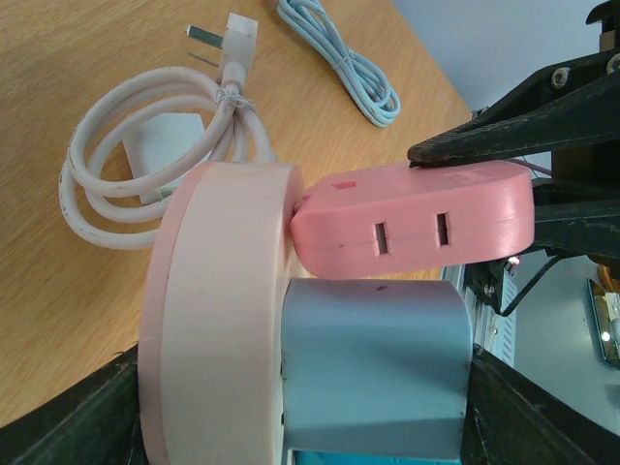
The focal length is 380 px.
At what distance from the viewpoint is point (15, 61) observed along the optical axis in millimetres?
219

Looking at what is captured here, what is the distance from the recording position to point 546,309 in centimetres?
60.0

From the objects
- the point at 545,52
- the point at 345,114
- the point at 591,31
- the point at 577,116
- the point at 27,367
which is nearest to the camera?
the point at 577,116

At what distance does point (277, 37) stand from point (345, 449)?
1.258 feet

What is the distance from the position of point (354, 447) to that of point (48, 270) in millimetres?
188

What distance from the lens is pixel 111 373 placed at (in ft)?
0.24

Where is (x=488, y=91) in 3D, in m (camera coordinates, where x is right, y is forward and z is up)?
(0.331, 0.685, 0.251)

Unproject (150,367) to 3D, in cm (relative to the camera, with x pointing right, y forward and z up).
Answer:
(-3.1, 7.5, -2.7)

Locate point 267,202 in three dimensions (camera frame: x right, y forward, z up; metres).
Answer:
(-0.009, 0.087, 0.006)

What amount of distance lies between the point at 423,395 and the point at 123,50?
0.29 m

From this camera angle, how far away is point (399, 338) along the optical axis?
0.08m

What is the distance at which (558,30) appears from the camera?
584mm

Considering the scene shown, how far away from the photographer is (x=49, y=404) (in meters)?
0.06

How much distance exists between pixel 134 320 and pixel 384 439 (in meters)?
0.18

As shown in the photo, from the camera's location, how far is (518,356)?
1.621 feet

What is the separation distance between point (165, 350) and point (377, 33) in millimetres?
552

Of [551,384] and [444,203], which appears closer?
[444,203]

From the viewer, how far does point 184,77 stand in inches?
7.14

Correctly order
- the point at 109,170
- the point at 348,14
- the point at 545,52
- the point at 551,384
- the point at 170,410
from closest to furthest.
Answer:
1. the point at 170,410
2. the point at 109,170
3. the point at 348,14
4. the point at 551,384
5. the point at 545,52

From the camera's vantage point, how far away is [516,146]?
117 millimetres

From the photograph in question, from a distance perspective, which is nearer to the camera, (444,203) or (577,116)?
(444,203)

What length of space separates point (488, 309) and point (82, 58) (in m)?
0.49

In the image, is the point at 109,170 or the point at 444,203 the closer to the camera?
the point at 444,203
